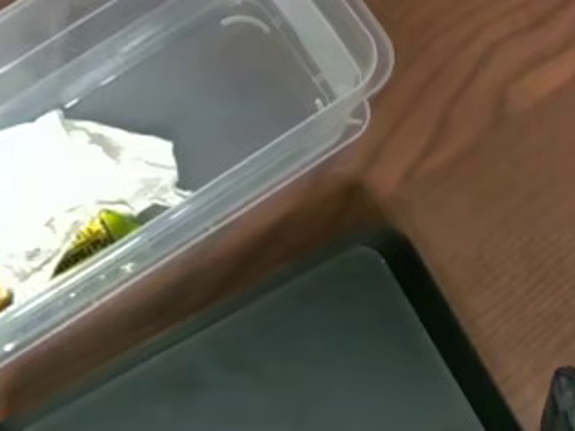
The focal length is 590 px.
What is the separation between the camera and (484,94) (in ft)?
1.244

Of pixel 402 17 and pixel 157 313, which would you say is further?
pixel 402 17

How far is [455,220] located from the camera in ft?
1.203

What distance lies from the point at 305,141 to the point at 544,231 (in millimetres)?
166

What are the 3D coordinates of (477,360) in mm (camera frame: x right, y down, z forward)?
(108, 83, 351)

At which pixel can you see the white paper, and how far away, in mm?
(72, 183), 340 mm

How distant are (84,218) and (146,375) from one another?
0.100m

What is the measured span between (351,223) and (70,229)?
167mm

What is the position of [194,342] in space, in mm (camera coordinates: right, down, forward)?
(-56, 75, 350)

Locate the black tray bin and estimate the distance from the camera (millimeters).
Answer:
(263,413), 344 millimeters

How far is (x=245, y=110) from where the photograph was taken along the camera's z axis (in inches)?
14.66

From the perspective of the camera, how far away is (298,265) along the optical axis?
0.358 m

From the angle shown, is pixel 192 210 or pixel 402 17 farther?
pixel 402 17

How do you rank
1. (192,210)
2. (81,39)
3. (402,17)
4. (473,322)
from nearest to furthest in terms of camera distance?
(192,210) → (81,39) → (473,322) → (402,17)

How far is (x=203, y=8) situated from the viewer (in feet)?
1.216

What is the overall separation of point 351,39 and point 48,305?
0.685 feet

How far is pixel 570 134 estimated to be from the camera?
37.6cm

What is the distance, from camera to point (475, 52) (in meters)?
0.384

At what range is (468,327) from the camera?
1.172 feet
